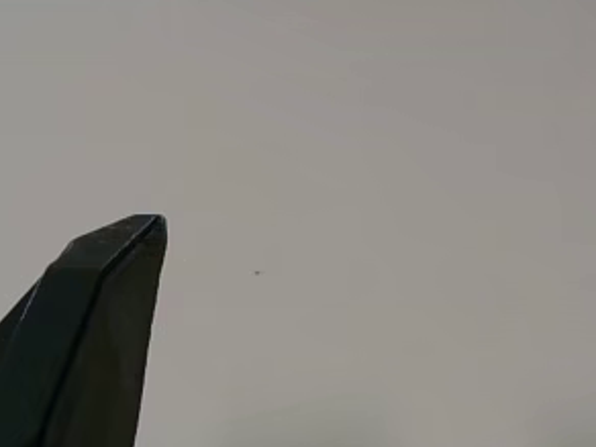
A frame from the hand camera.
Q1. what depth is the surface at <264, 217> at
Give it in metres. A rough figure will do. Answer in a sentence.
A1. The surface at <264, 217> sits about 0.24m away.

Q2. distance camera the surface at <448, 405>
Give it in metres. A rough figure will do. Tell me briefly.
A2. Around 0.19m.

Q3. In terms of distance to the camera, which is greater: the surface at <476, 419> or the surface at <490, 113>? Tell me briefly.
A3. Looks like the surface at <490, 113>.

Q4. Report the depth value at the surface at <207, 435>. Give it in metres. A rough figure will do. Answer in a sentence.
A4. The camera is 0.19m from the surface at <207, 435>.

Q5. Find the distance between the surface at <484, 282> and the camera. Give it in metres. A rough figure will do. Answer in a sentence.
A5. It's about 0.22m away.

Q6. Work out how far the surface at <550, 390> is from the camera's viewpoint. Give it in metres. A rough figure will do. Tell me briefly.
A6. About 0.20m.

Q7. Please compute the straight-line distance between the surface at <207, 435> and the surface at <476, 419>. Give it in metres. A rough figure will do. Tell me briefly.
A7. About 0.06m, straight-line.

